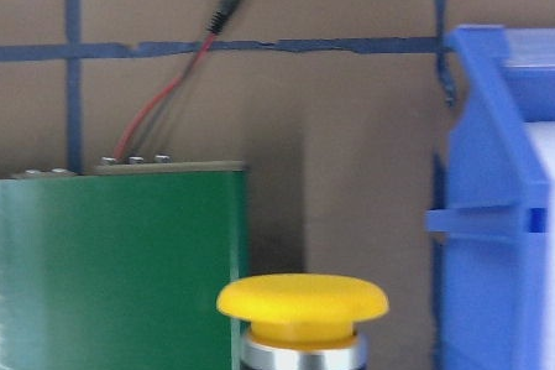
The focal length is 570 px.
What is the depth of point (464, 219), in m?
0.30
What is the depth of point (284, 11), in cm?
36.8
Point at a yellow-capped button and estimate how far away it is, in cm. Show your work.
Location: (299, 308)
Opposite edges: (217, 307), (384, 312)
Apparent size = √((384 - 217)² + (312 - 307)²) = 167 px
Physical size ≈ 4.2 cm
Distance = focal length × physical size / apparent size = 570 × 4.2 / 167 = 14.3 cm
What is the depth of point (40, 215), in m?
0.31
